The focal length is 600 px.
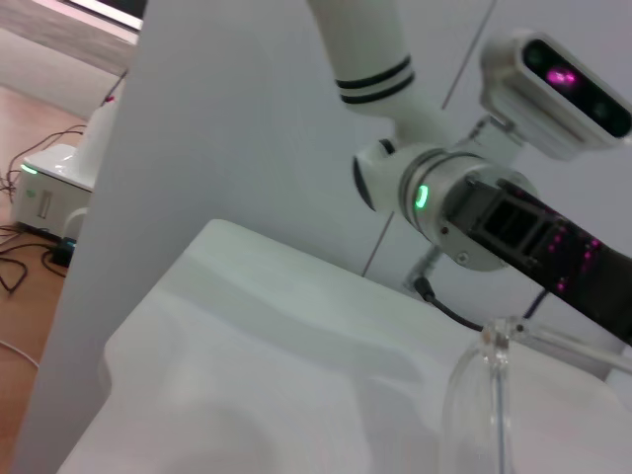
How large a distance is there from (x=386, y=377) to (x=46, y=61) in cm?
292.8

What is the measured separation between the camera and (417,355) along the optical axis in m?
0.63

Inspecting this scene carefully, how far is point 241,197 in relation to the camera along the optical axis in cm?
77.4

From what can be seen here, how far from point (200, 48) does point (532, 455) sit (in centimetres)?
56.4

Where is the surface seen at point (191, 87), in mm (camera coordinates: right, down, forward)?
(-160, -184, 732)

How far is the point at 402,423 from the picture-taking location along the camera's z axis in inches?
19.61

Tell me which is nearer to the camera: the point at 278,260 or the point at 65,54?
the point at 278,260

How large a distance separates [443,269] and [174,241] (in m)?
0.36

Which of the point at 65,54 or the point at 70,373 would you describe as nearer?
the point at 70,373

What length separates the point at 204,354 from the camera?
474 millimetres

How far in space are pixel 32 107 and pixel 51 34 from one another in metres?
0.86

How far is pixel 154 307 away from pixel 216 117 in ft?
1.04

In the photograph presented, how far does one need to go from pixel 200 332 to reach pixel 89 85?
2.74m

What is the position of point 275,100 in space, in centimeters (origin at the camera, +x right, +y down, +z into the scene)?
(-5.8, -17.0, 73.2)

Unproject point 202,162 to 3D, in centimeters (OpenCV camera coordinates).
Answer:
(-15.2, -9.7, 76.1)

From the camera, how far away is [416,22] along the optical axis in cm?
69.8

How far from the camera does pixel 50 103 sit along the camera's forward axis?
8.624 ft

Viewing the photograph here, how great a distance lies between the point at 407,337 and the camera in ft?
2.17

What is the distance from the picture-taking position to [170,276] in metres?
0.56

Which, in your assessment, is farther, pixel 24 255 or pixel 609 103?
pixel 24 255

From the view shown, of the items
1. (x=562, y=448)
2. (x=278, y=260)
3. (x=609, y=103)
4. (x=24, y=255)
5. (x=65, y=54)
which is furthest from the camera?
(x=65, y=54)

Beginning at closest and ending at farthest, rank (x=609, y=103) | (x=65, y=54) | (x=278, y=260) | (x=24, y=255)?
(x=609, y=103) < (x=278, y=260) < (x=24, y=255) < (x=65, y=54)

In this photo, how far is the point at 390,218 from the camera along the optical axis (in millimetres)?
772
